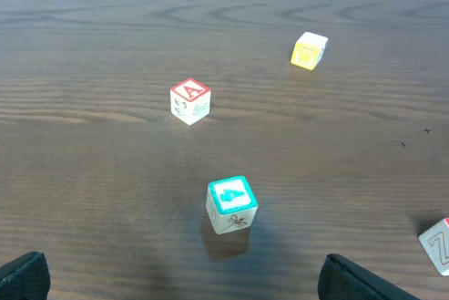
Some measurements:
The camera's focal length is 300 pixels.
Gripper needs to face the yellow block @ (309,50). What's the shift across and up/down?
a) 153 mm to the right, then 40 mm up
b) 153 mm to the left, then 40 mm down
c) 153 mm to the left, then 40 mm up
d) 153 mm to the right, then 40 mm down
a
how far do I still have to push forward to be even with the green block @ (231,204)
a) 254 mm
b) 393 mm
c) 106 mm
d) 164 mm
c
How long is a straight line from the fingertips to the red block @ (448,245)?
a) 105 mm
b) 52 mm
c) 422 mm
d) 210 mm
d
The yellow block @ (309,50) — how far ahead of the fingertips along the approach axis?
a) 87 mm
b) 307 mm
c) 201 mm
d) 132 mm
b
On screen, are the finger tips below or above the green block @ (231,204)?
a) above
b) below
b
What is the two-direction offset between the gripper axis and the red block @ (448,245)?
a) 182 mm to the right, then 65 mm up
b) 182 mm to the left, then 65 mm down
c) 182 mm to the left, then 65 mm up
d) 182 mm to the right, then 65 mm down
d
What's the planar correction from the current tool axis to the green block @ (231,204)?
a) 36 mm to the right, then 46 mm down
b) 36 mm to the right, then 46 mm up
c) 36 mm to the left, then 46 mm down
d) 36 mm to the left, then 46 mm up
a
